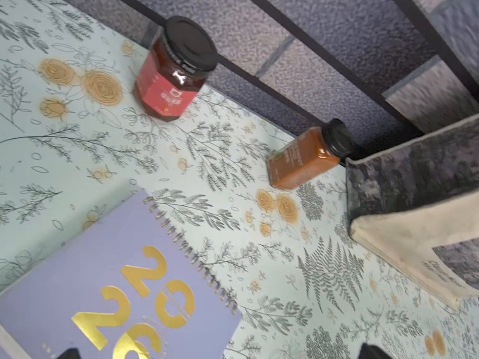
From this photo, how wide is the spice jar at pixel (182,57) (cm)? About 5.6 cm.
